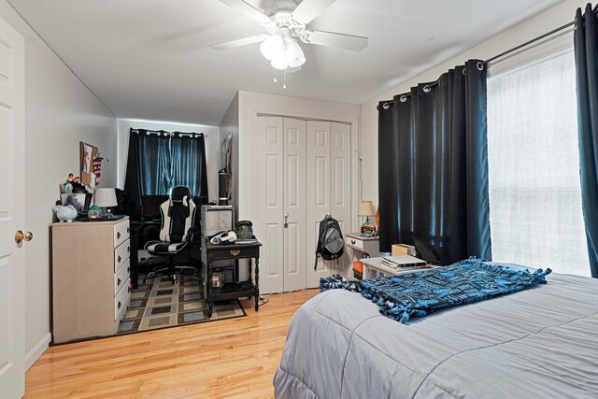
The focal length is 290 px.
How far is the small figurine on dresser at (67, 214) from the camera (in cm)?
255.5
